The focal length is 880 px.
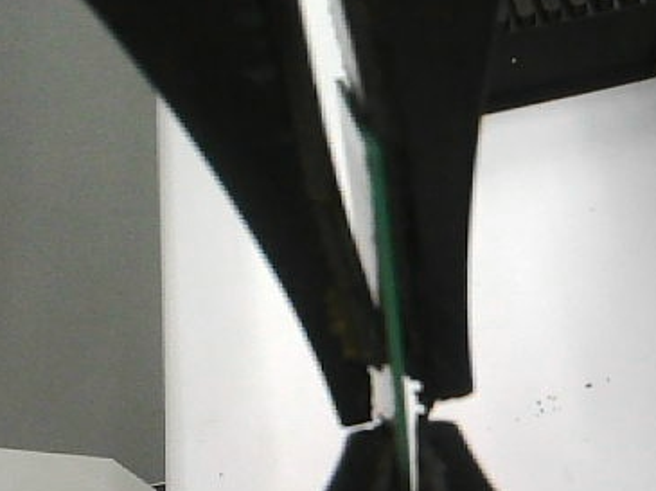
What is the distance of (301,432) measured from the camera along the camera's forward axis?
0.291m

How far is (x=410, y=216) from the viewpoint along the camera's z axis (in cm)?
10.5

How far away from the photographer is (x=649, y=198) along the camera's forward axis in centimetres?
30.6

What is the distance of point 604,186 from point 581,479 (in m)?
0.106

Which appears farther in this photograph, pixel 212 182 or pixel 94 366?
pixel 94 366

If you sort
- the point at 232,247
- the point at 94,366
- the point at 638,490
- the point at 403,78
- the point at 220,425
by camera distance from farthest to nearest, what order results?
1. the point at 94,366
2. the point at 232,247
3. the point at 220,425
4. the point at 638,490
5. the point at 403,78

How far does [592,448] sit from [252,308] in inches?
4.94

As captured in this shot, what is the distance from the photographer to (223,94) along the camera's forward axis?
9.5 cm

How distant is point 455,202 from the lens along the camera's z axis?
0.103 m

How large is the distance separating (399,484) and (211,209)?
25.2 centimetres

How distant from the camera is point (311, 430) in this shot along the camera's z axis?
291 mm

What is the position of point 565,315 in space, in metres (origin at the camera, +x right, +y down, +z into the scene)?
(0.079, 0.023, 0.291)

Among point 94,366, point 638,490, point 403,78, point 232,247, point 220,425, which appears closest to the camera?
point 403,78

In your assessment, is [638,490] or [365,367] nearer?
[365,367]

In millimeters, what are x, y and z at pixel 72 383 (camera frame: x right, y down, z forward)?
(-322, 175, 1151)

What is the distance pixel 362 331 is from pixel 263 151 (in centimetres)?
2.6

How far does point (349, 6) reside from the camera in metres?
0.097

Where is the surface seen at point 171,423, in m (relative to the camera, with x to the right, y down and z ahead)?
(-0.052, 0.060, 0.303)

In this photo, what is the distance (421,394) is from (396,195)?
0.028m

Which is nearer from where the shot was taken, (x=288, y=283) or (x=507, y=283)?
(x=288, y=283)

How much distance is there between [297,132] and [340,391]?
35 mm

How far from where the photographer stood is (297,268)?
0.104 m

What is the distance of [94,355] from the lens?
3.829ft
